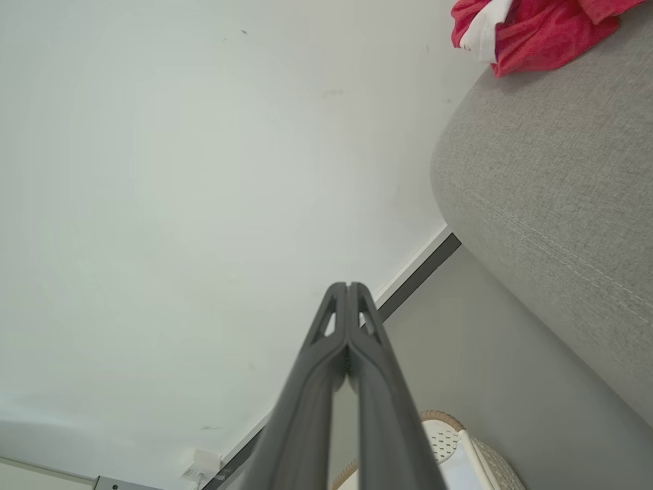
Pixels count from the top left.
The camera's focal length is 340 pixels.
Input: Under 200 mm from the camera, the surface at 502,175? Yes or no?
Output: no
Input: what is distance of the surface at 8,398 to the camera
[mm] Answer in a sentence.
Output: The surface at 8,398 lies at roughly 815 mm from the camera.
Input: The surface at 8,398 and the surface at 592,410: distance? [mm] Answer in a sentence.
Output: The straight-line distance between the surface at 8,398 and the surface at 592,410 is 1223 mm.
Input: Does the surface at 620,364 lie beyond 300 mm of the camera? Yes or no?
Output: no
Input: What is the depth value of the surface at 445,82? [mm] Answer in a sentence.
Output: The surface at 445,82 appears at a camera distance of 608 mm.
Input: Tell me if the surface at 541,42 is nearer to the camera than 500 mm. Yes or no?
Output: yes
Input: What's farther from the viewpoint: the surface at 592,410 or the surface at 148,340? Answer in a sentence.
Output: In terms of distance to the camera, between the surface at 592,410 and the surface at 148,340 the larger belongs to the surface at 148,340.
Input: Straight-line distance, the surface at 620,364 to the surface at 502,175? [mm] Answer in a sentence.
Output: The direct distance between the surface at 620,364 and the surface at 502,175 works out to 165 mm.
